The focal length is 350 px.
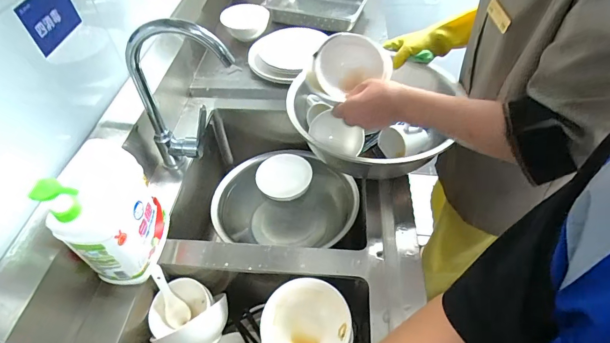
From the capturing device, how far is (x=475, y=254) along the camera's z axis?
83.1 cm

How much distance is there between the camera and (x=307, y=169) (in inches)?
38.81

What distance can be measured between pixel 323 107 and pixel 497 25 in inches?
14.32

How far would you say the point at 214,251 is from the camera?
25.89 inches

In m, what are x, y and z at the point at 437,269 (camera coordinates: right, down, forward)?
(0.378, 0.282, 1.006)

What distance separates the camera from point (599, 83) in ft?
1.260

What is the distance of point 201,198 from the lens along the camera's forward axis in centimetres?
88.3

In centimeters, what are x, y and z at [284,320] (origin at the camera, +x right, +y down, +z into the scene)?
(-3.7, 26.8, 63.1)

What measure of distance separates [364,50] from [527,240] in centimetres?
41.4

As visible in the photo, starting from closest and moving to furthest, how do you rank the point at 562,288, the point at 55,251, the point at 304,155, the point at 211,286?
the point at 562,288 < the point at 55,251 < the point at 211,286 < the point at 304,155

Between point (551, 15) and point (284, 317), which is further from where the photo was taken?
point (284, 317)

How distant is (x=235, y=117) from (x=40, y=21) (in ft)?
1.618

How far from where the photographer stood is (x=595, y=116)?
1.280 ft

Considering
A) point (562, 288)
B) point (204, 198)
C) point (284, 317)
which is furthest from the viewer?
point (204, 198)

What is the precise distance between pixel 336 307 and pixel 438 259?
1.535ft

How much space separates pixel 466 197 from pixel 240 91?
62.3cm

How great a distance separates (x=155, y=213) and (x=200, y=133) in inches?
8.46

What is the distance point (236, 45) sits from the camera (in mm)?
1074

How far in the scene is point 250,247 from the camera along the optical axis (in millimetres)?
658

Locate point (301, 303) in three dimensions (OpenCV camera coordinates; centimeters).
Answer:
(-0.6, 24.1, 63.9)

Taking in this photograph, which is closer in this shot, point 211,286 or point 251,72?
point 211,286

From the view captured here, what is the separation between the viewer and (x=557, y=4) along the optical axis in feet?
1.405
